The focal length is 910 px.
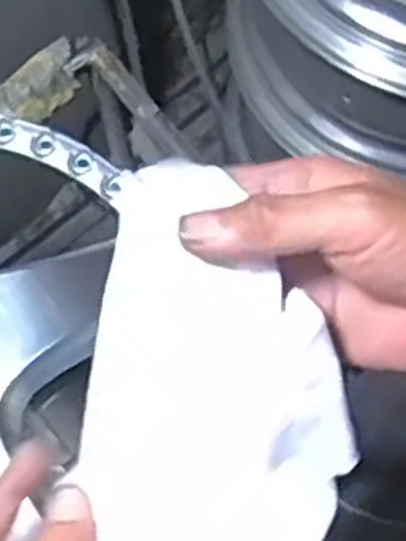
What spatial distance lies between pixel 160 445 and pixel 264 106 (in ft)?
2.270

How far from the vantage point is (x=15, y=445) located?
55.8cm

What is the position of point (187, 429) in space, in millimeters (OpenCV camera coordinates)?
(-6, 64, 375)

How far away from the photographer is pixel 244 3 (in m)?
0.943

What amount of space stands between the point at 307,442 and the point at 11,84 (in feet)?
1.450

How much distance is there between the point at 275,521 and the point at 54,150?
14.60 inches

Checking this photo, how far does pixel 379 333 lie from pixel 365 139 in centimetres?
59.0

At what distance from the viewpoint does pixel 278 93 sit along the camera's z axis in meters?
0.988

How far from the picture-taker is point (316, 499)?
378 mm

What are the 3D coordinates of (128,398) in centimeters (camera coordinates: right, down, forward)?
(-2.9, 5.1, 37.5)

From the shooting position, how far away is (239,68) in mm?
1018

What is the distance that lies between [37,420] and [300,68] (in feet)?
1.671

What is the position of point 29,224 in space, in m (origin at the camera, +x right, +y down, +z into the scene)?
(-0.256, -0.070, 1.383)

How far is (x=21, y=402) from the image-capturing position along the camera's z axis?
0.561 metres

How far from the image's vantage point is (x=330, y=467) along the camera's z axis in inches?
14.73

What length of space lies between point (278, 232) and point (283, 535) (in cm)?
13.1

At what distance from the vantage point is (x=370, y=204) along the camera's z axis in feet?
1.089

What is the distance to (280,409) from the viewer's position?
0.368 m
